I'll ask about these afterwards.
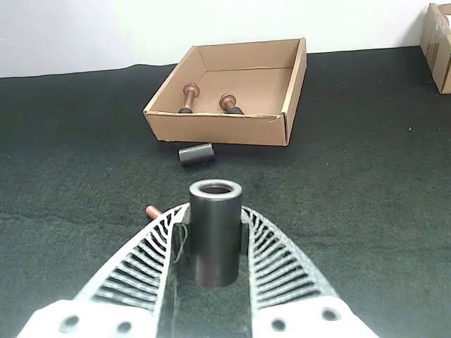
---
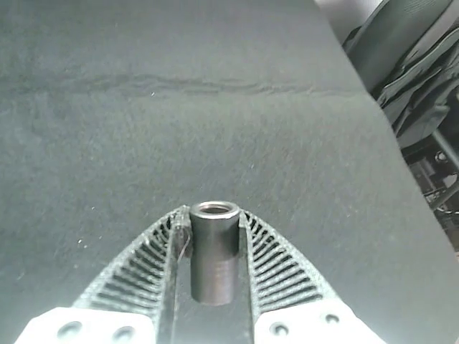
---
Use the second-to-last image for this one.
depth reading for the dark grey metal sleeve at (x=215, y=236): 5 inches
